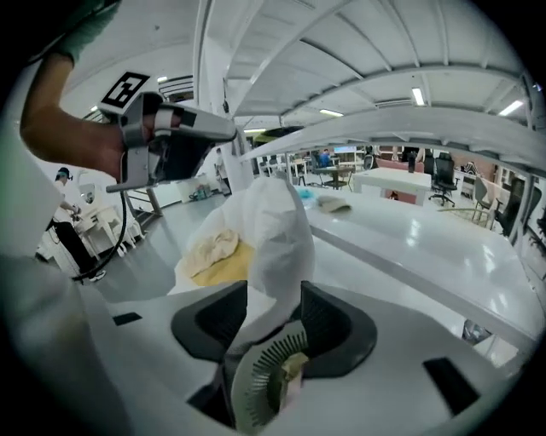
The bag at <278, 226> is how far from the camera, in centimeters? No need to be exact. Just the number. 39
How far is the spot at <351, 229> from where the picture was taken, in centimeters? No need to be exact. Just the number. 47
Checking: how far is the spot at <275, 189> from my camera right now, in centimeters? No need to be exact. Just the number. 52
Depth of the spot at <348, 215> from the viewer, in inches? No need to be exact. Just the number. 23
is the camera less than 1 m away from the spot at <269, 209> Yes
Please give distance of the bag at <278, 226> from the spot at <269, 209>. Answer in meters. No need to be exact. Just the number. 0.11
